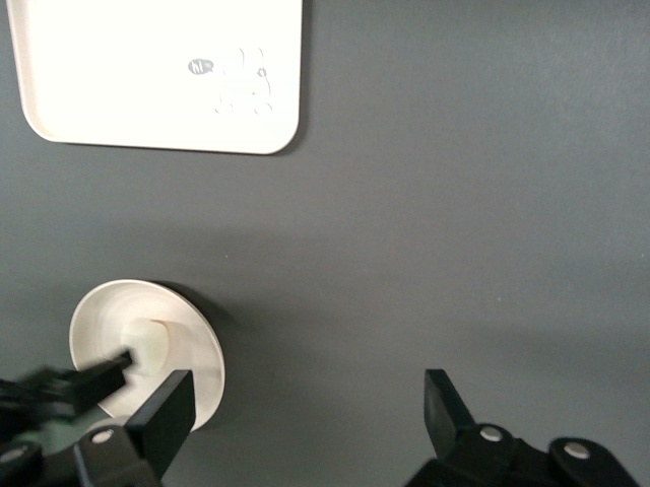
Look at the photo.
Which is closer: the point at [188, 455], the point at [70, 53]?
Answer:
That's the point at [70, 53].
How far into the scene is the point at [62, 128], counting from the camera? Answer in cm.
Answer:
I'd estimate 42.4 centimeters.
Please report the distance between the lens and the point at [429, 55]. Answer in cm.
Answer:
Maybe 34.2 centimeters.
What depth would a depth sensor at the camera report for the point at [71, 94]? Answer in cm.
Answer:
41.3 centimeters.
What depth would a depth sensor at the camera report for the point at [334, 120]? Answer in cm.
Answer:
That's 37.0 centimeters.
